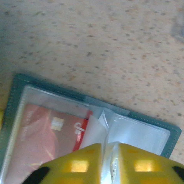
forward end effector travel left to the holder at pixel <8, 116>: 37 millimetres
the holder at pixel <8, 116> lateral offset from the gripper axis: left by 86 millimetres
